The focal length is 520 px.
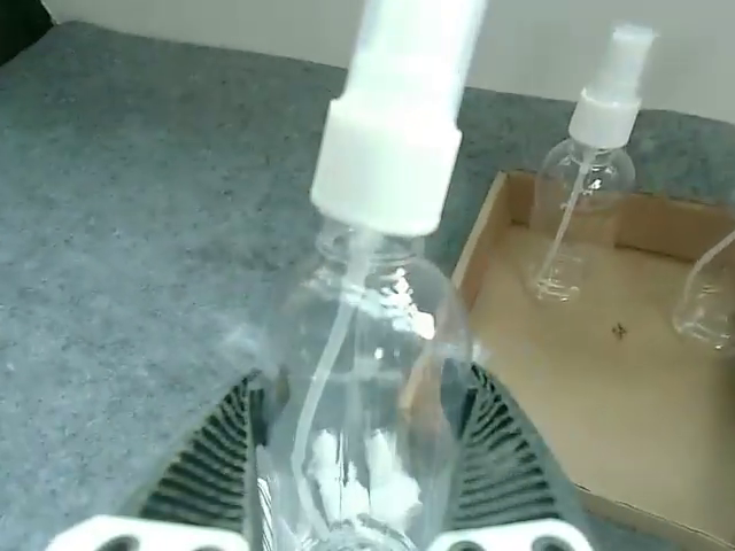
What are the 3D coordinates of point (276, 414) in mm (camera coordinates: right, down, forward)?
(-23, 30, 111)

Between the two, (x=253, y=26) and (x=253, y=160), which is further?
(x=253, y=26)

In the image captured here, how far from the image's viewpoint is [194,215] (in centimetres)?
37.2

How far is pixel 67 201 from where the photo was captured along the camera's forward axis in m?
0.403

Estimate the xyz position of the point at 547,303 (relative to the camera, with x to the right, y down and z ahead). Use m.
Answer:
(0.092, 0.015, 0.286)

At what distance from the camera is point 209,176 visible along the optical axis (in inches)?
15.47

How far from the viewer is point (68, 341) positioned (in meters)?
0.327

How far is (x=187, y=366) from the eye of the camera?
303 millimetres

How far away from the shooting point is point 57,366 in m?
0.318

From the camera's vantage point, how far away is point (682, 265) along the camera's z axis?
0.287 meters

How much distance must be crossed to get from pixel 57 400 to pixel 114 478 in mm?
68

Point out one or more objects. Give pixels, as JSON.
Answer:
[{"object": "clear bottle", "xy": [369, 380]}]

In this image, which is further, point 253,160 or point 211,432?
point 253,160

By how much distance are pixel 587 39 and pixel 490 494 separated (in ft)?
1.100

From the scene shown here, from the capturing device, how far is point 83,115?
1.531ft

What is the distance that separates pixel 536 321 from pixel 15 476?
29.6cm

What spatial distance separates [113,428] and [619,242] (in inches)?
11.95

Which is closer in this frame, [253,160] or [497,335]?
[497,335]
